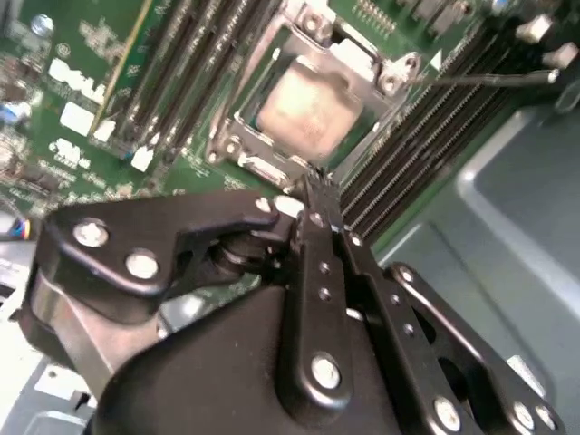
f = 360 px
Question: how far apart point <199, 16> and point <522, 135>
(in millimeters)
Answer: about 169 mm

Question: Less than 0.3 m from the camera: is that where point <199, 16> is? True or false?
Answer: true

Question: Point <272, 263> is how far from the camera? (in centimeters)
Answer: about 11.5 cm

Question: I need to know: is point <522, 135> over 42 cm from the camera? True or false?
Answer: false

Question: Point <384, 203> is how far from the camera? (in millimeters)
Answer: about 210 mm

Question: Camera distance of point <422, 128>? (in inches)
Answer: about 7.4 in

